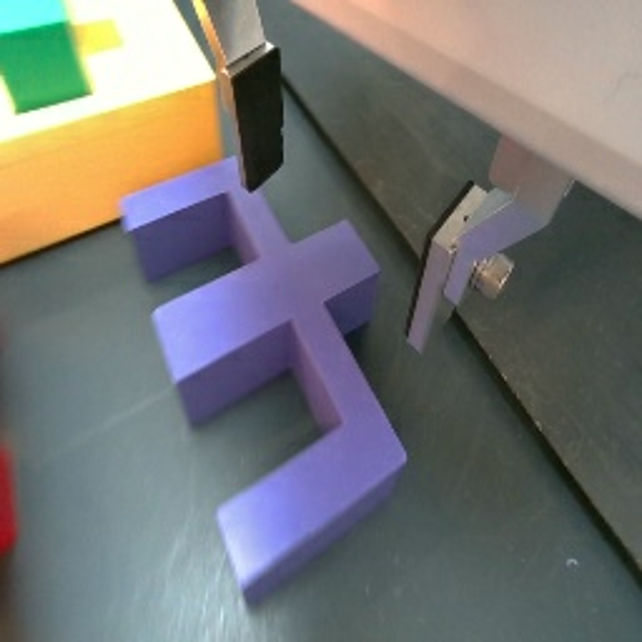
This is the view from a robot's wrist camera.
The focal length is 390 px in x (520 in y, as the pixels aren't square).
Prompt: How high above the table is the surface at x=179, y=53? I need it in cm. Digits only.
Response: 5.4

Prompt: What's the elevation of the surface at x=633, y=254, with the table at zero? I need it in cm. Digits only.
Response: 5.7

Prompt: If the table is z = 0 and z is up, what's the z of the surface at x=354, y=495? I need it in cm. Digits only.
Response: 3.0

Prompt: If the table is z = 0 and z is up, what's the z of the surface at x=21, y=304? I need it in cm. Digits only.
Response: 0.0

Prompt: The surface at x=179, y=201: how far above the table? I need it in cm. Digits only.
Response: 3.0

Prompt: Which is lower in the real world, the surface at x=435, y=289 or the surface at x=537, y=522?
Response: surface at x=537, y=522

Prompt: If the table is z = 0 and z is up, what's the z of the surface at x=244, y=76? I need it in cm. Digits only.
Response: 9.0

